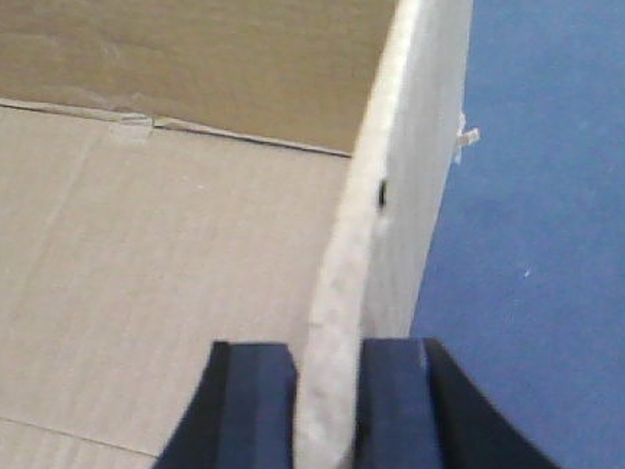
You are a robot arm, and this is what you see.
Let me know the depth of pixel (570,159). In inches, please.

23.2 in

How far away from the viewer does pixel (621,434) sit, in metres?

0.467 m

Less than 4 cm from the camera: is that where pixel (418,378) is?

No

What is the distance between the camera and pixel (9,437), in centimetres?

28.9 cm

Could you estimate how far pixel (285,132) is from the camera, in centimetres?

33.9 cm

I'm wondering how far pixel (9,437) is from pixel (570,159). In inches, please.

18.4 in

